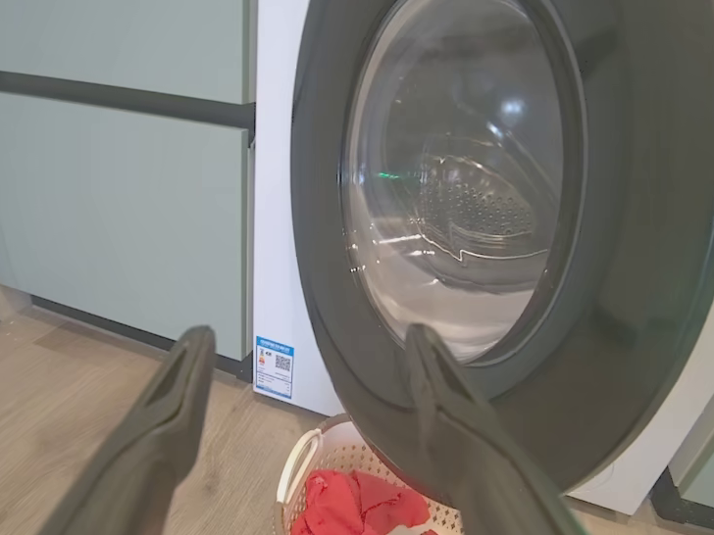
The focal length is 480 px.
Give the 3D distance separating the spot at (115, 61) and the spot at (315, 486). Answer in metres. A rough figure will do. 0.61 m.
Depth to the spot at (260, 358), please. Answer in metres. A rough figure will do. 0.78 m.
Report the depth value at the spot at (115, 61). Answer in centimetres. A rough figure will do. 63 cm.
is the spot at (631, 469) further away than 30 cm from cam Yes.
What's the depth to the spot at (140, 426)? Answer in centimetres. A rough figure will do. 7 cm.
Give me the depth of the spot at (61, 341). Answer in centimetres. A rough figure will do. 95 cm.
